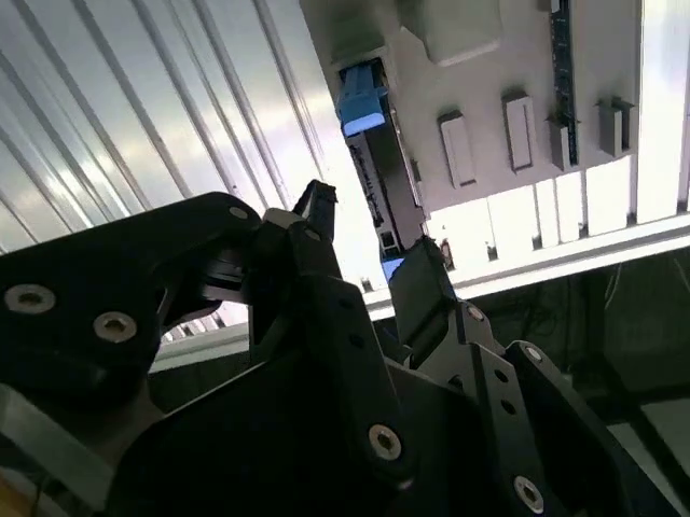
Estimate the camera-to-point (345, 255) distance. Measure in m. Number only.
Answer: 0.398
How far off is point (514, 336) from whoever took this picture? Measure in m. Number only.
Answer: 1.466
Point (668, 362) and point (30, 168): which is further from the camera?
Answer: point (668, 362)
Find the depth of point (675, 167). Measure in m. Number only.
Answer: 0.341
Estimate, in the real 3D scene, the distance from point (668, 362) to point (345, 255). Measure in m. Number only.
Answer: 1.664
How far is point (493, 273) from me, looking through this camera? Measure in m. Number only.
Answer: 0.401
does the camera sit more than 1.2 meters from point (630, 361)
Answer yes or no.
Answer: yes
